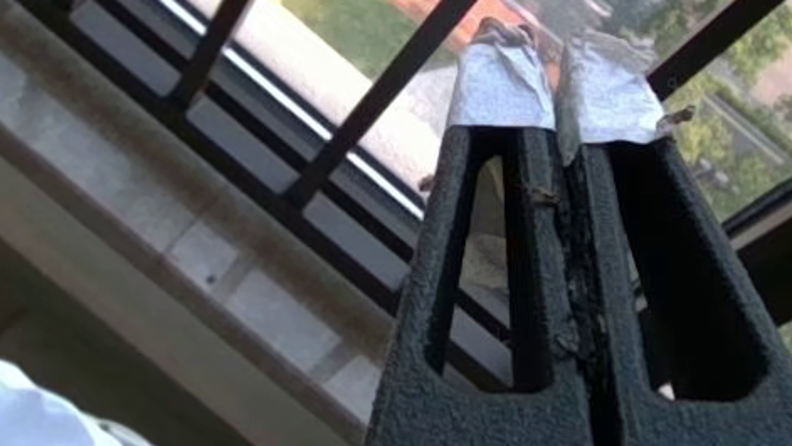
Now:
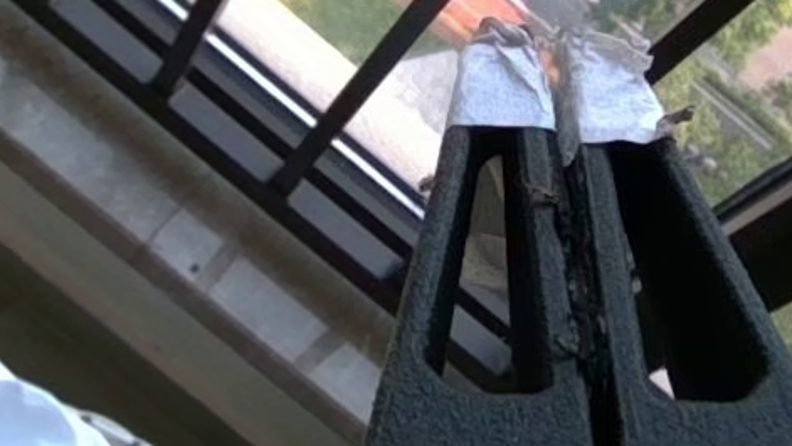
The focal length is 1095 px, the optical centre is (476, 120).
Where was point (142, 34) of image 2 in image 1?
[160, 48]
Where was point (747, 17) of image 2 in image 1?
[759, 32]
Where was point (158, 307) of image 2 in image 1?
[175, 317]
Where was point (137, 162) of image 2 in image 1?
[154, 173]
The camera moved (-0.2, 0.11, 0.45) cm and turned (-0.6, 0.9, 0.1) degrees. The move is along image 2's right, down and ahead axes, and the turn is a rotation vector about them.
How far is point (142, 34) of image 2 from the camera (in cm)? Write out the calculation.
In image 1: (160, 48)
Lens distortion: small
Corrected for the turn = (160, 48) rotated by (0.6, -0.9, -0.1) degrees = (141, 37)
Disparity in y = 37 - 34 = 3 px, too small to triangulate
Depth by eye ≈ 76.0 cm
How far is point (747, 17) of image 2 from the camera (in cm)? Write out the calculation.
In image 1: (759, 32)
Lens distortion: small
Corrected for the turn = (759, 32) rotated by (0.6, -0.9, -0.1) degrees = (741, 20)
Disparity in x = 741 - 747 = -6 px, too small to triangulate
Depth by eye ≈ 58.7 cm
